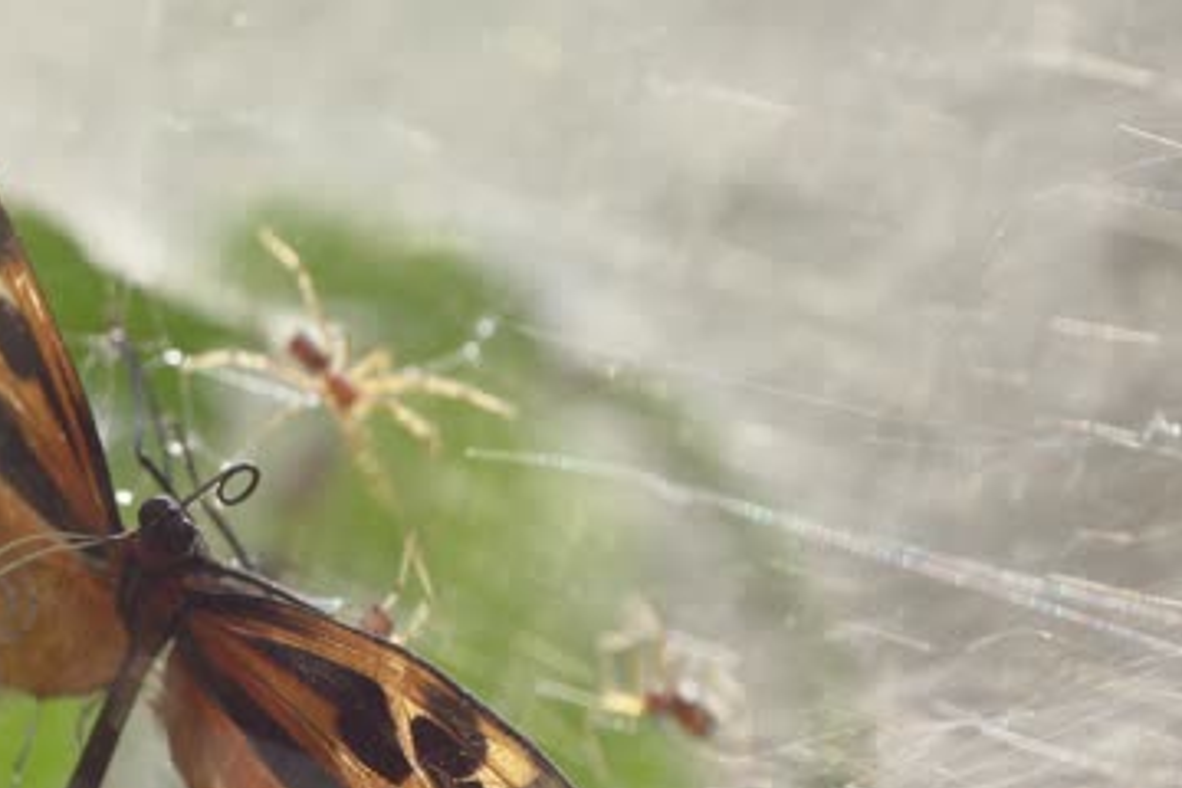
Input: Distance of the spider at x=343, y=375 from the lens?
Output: Estimated at 18.0 centimeters.
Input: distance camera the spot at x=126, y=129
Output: 20.0 centimeters.
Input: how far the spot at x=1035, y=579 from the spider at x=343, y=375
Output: Looks like 3.8 centimeters.
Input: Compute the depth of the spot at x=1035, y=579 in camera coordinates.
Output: Somewhere near 16.3 centimeters.
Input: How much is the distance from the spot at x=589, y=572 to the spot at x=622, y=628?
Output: Just about 0.3 centimeters.
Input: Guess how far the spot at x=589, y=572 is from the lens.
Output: About 17.4 centimeters.
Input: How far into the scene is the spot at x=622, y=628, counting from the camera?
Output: Maybe 17.4 centimeters.
